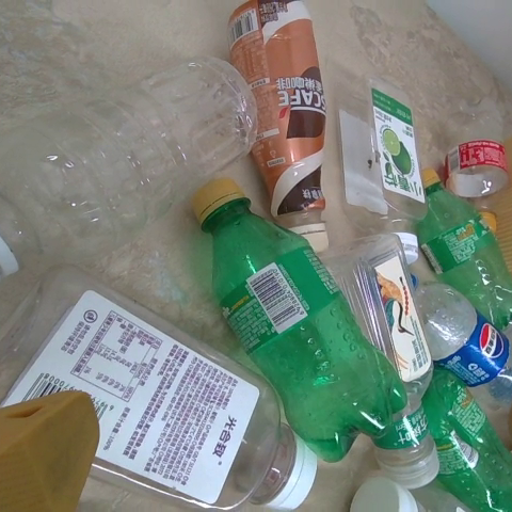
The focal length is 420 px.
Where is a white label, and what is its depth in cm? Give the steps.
Position in the image: (173, 411)
Edge pixels: (44, 346), (236, 453)
Size in the image = √((236 − 44)² + (453 − 346)²) = 220 px
Physical size ≈ 9.2 cm
Distance from the camera = focal length × physical size ÷ size in the image = 420 × 9.2 ÷ 220 = 17.6 cm
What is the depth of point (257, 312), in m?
0.204
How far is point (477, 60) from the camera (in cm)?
62.9
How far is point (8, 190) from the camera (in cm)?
15.1
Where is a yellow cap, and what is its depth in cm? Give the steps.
Position in the image: (222, 191)
Edge pixels: (193, 209), (237, 183)
Size in the image = √((237 − 193)² + (209 − 183)²) = 51 px
Physical size ≈ 2.9 cm
Distance from the camera = focal length × physical size ÷ size in the image = 420 × 2.9 ÷ 51 = 23.9 cm
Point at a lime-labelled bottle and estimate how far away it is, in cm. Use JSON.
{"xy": [481, 474], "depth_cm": 29.9}
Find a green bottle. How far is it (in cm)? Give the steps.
Position in the image: (284, 306)
Edge pixels: (243, 345), (334, 282)
Size in the image = √((334 − 243)² + (345 − 282)²) = 111 px
Physical size ≈ 5.7 cm
Distance from the camera = focal length × physical size ÷ size in the image = 420 × 5.7 ÷ 111 = 21.6 cm
